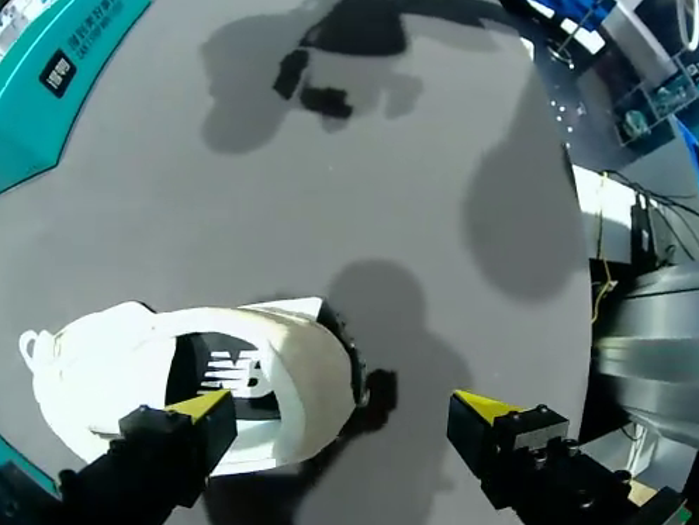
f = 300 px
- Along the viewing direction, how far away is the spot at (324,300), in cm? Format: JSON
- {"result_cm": 21.1}
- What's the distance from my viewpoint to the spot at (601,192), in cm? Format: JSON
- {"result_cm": 50.2}
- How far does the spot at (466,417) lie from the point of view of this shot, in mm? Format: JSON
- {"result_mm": 83}
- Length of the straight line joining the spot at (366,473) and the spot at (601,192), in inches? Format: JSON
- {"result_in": 29.2}
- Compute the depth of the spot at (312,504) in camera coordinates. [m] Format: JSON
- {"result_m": 0.178}
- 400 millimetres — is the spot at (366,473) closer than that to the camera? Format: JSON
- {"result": true}
